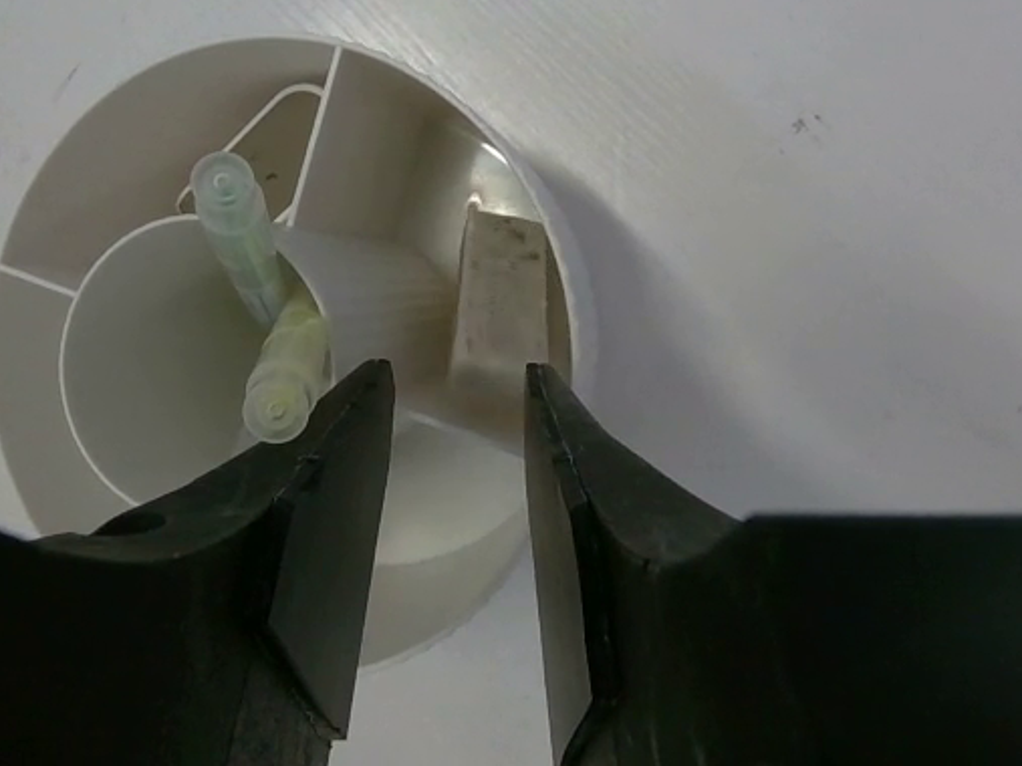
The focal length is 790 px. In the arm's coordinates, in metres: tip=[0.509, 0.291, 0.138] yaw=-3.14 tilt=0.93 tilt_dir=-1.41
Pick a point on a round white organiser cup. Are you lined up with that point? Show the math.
Round white organiser cup: pixel (125, 343)
Spot straight below the gripper: (480, 371)
Error right in the picture ~ -0.076 m
Error up in the picture ~ 0.006 m
Picture right, in the arm's axes = (cos(yaw), sin(yaw)) = (cos(-3.14), sin(-3.14)) = (-1.000, -0.002)
Picture up, in the arm's axes = (-sin(yaw), cos(yaw)) = (0.002, -1.000)
Move = error right * picture right + error up * picture up = -0.076 * (-1.000, -0.002) + 0.006 * (0.002, -1.000) = (0.076, -0.006) m
Goal = tip + move = (0.509, 0.291) + (0.076, -0.006) = (0.585, 0.285) m
Distance to move = sqrt(0.076**2 + (-0.006)**2) = 0.076 m
Lined up (within 0.02 m)? 0.076 >= 0.02, so no
